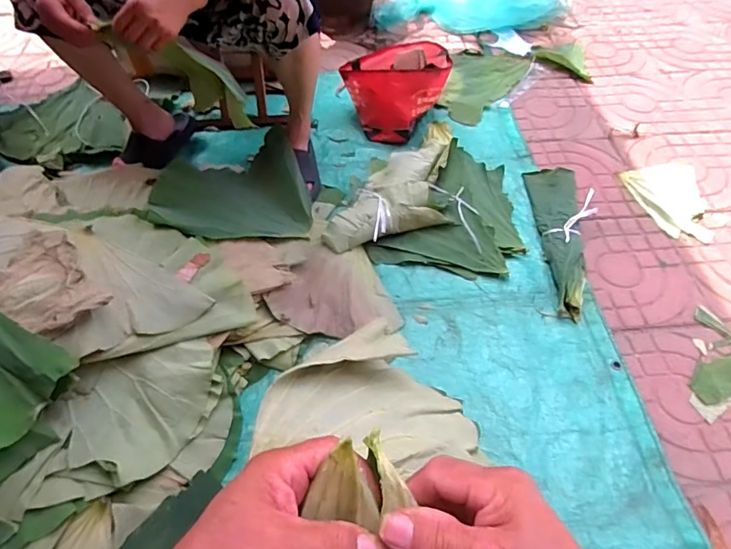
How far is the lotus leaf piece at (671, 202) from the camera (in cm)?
121.0
